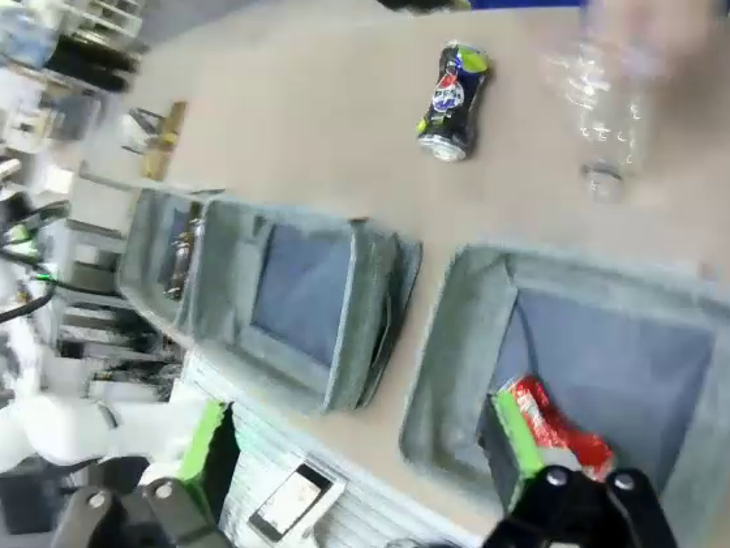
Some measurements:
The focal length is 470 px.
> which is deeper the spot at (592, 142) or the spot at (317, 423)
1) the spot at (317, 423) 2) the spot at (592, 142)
1
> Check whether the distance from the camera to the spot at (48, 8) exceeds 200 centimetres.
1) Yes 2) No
1
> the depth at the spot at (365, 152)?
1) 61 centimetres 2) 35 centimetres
1
